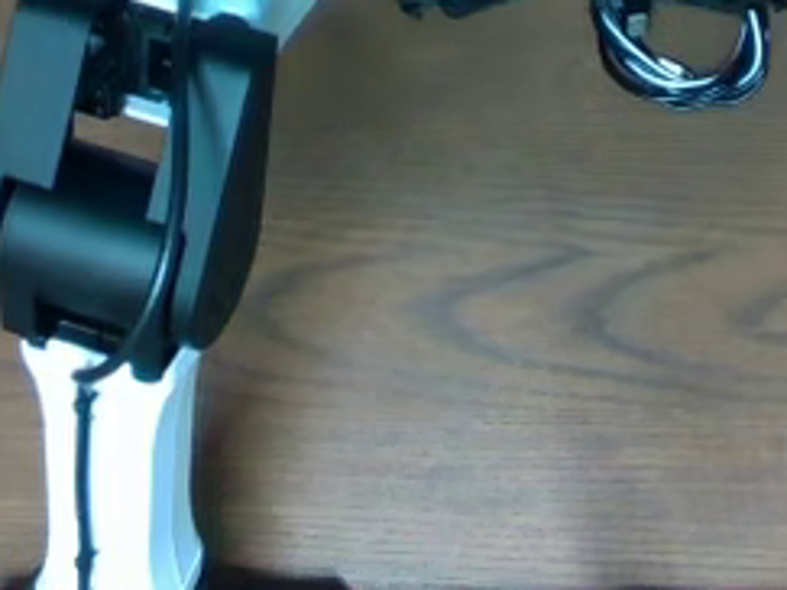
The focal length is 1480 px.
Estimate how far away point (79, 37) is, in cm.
52.1
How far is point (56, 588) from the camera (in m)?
0.657
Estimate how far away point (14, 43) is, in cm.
52.5
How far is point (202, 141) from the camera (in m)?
0.517
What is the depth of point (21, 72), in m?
0.526
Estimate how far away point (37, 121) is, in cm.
52.7
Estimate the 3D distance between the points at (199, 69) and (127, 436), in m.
0.165
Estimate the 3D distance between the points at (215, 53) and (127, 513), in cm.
22.1
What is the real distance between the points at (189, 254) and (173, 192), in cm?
2.3
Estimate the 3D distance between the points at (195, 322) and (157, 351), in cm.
2.2
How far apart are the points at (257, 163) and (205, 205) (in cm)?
3.7
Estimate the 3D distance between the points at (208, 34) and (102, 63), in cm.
5.9
